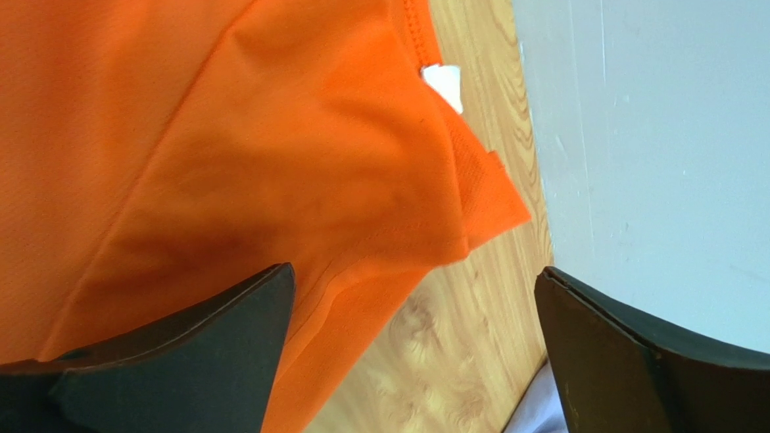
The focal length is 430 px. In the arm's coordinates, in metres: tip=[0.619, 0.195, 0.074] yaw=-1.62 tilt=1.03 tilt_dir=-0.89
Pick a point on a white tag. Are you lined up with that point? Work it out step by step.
White tag: pixel (442, 87)
Spot straight below the gripper: (335, 251)
Offset right in the picture ≈ 0.069 m
Offset up in the picture ≈ 0.066 m
Picture right, in the arm's axes = (cos(yaw), sin(yaw)) = (cos(-1.62), sin(-1.62)) = (-0.049, -0.999)
Picture up, in the arm's axes = (-sin(yaw), cos(yaw)) = (0.999, -0.049)
Move = offset right × picture right + offset up × picture up = 0.069 × (-0.049, -0.999) + 0.066 × (0.999, -0.049) = (0.063, -0.072) m
Target = tip + move = (0.619, 0.195) + (0.063, -0.072) = (0.682, 0.123) m
Length of the move = √(0.063² + (-0.072)²) = 0.096 m
Lined up (within 0.02 m)? 0.096 ≥ 0.02, so no
